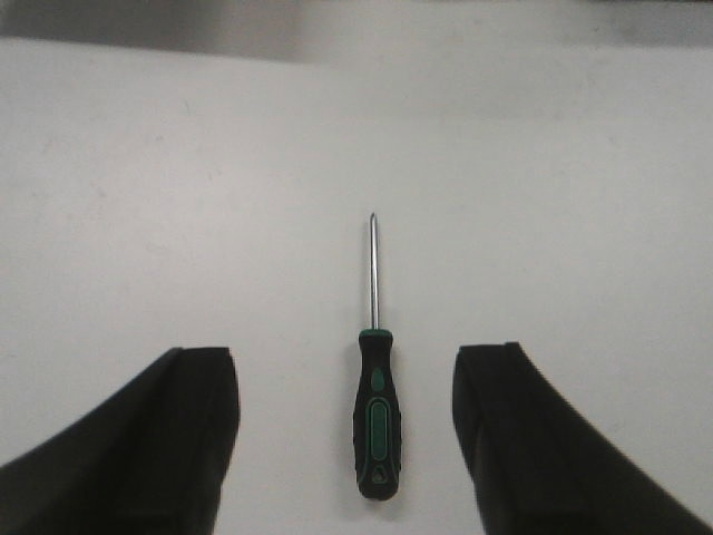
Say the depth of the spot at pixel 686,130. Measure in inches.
19.6
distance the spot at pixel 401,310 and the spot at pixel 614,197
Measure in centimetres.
21.0
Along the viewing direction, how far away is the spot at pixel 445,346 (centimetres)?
41.6
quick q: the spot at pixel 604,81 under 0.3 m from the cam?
no
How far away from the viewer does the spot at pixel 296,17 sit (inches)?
21.6
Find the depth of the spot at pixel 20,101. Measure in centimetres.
49.9
